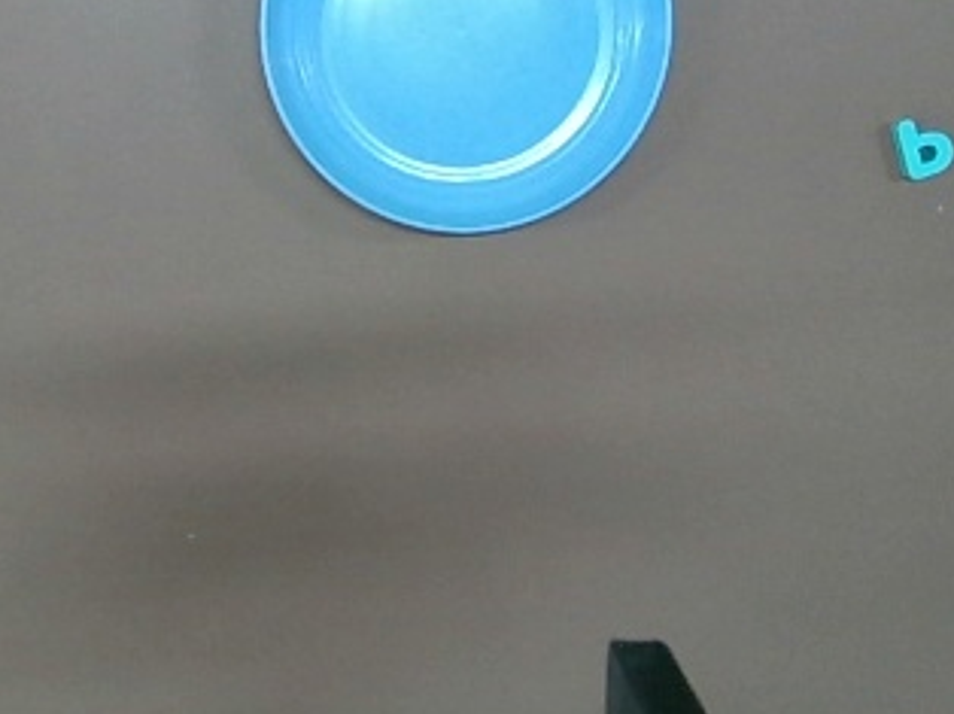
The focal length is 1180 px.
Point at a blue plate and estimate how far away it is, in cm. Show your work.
Pixel: (466, 4)
Endpoints: (262, 25), (669, 25)
Size in pixels = 669 - 262 = 407 px
True size ~ 19.6 cm
Depth = focal length * true size / size in pixels = 1180 * 19.6 / 407 = 56.8 cm
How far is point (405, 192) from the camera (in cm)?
58.3
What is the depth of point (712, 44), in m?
0.591
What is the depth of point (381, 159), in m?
0.582
